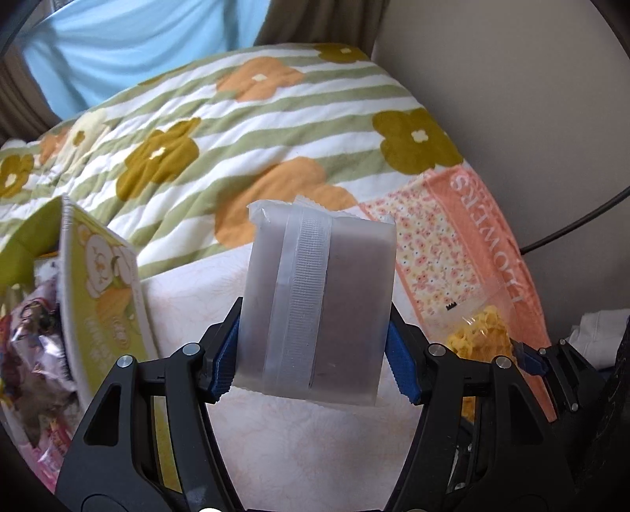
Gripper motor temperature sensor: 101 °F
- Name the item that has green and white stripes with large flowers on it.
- a quilt
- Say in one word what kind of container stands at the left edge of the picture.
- box
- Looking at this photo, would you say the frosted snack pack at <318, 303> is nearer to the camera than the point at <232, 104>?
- Yep
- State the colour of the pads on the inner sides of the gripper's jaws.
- blue
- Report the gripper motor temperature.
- 101 °F
